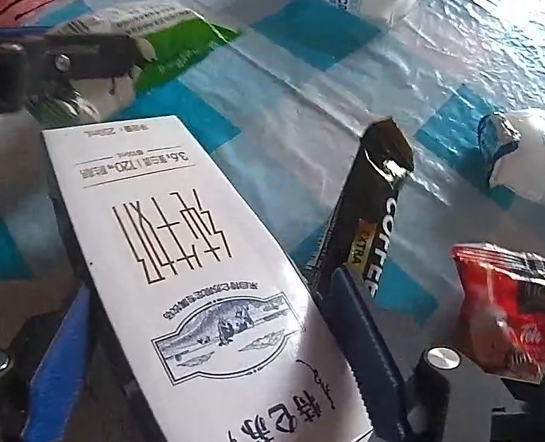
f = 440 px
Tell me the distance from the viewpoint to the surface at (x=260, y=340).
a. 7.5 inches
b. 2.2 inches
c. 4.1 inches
c
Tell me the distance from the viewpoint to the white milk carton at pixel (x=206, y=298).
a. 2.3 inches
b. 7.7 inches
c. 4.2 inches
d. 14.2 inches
c
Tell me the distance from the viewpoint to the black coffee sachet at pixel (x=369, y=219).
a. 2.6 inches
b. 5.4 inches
b
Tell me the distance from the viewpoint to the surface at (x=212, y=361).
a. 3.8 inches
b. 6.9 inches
a
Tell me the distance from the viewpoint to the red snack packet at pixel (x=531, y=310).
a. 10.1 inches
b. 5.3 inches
b
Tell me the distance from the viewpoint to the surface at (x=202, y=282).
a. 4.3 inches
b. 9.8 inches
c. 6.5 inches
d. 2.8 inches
a
